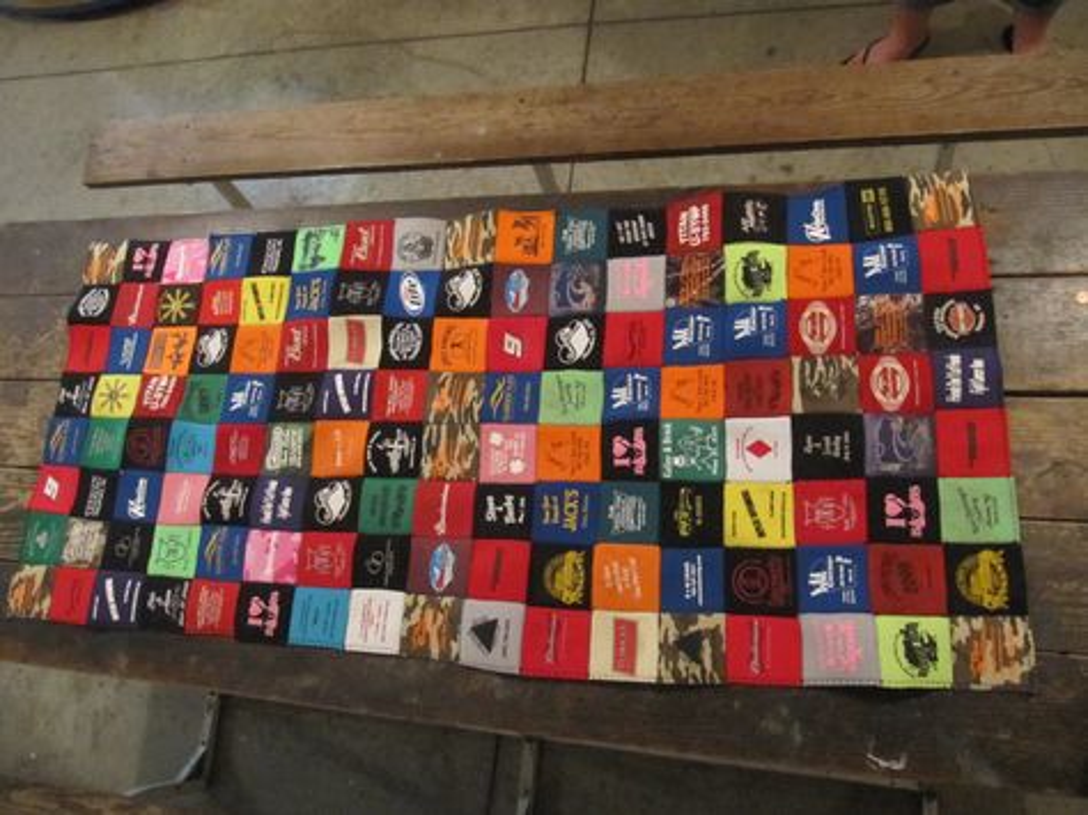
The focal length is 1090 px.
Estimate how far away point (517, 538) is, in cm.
152.7
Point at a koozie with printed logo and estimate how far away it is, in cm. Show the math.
Location: (978, 510)
Edges: (942, 501), (1017, 519)
Apparent size = sqrt((1017 - 942)**2 + (519 - 501)**2) = 77 px
Actual size ~ 10.0 cm
Depth = focal length * actual size / apparent size = 1090 * 10.0 / 77 = 141.6 cm
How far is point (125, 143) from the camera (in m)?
1.949
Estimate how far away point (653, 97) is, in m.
1.707
